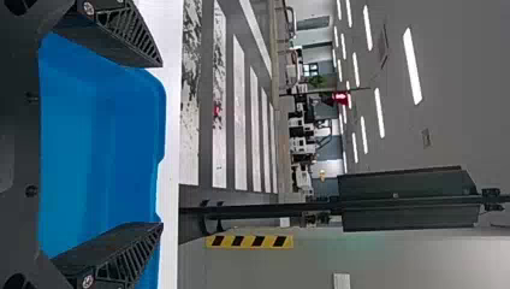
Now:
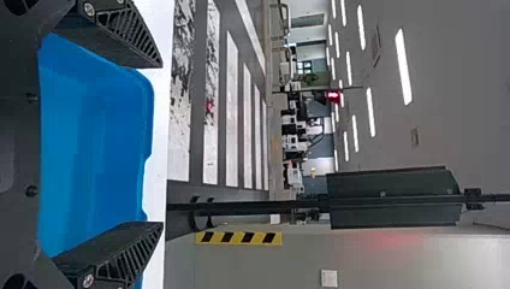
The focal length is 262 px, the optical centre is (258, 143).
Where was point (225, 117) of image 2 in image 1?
[233, 120]
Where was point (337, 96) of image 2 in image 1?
[344, 98]
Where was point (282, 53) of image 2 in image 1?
[288, 56]
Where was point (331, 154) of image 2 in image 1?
[340, 156]
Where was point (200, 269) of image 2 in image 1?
[210, 273]
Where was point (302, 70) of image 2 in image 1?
[308, 72]
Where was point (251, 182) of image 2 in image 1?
[261, 185]
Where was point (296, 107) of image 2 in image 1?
[303, 110]
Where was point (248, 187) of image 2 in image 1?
[257, 190]
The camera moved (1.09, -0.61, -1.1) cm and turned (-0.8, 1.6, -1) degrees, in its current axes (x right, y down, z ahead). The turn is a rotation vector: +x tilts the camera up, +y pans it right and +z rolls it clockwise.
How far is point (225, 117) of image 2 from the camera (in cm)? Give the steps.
In image 1: (233, 120)
Lens distortion: small
Without the rotation = (233, 120) rotated by (0.8, -1.6, 1) degrees = (226, 116)
Shift in x = 226 - 225 = 1 px, too small to triangulate
Depth: about 337.7 cm
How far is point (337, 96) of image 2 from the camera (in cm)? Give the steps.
In image 1: (344, 98)
Lens distortion: small
Without the rotation = (344, 98) rotated by (0.8, -1.6, 1) degrees = (337, 96)
Shift in x = 337 - 337 = 0 px, too small to triangulate
Depth: about 613.3 cm
